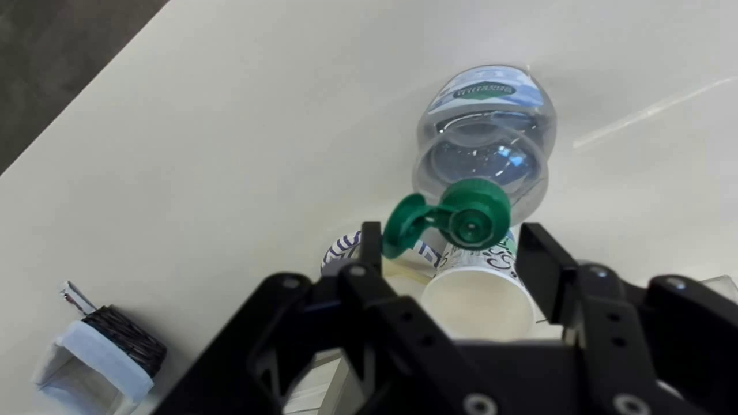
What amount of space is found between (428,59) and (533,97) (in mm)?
131

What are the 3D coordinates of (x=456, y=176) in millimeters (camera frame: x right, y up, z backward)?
(39, 15, -192)

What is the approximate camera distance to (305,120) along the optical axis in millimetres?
408

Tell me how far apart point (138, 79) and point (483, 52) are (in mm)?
341

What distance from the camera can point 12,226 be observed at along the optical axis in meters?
0.59

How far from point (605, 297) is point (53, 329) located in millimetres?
849

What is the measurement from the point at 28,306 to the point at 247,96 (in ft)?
1.89

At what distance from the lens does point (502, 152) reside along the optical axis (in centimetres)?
19.0

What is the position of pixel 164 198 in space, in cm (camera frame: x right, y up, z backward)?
(-24.6, 1.2, -50.0)

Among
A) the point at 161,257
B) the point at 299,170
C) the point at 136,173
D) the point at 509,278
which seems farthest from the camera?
the point at 161,257

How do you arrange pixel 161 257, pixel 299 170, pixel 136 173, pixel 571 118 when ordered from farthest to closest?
pixel 161 257 → pixel 136 173 → pixel 299 170 → pixel 571 118

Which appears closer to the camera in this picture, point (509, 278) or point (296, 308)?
point (296, 308)

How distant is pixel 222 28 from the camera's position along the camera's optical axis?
0.39 m

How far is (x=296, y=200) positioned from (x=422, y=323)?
0.37 m

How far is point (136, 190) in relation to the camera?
1.655 ft

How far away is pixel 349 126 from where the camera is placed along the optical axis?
1.309 ft

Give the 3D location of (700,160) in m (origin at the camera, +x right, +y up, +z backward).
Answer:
(0.263, 0.039, -0.339)

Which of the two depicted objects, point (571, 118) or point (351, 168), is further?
point (351, 168)

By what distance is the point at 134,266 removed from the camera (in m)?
0.57

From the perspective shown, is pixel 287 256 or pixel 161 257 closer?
pixel 287 256

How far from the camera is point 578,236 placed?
39.4cm

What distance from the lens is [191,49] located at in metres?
0.40

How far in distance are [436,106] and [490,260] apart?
0.391 ft
